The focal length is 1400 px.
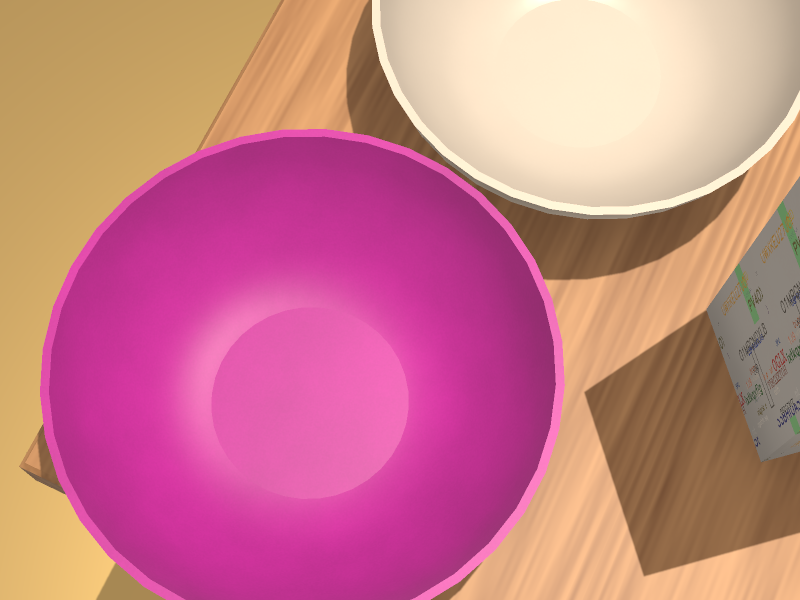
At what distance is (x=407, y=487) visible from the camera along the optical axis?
0.504 meters

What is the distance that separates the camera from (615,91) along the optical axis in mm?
556

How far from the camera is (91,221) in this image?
4.666 feet

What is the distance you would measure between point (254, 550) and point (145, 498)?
4.2 centimetres

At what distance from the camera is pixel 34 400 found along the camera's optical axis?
4.472 ft

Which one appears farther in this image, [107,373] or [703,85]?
[703,85]

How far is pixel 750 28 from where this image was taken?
1.780 ft

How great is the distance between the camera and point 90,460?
47.6 centimetres

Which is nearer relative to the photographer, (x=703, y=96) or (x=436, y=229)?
(x=436, y=229)

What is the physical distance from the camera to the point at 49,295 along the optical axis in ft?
4.583

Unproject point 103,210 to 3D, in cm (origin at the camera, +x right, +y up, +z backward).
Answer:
(-30.1, 9.1, -142.6)

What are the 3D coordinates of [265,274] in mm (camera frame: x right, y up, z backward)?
(-50, 10, -527)

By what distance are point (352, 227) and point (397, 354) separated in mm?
50

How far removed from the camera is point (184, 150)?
1.448 metres

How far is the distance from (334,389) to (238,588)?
85mm

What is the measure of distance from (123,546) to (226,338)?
95 mm

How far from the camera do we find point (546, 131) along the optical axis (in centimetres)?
55.0

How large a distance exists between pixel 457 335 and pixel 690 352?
89 millimetres

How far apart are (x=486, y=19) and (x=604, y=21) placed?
0.048 meters

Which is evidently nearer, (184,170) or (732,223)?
(184,170)

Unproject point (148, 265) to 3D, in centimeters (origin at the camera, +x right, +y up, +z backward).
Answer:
(-9.1, 1.2, -50.6)
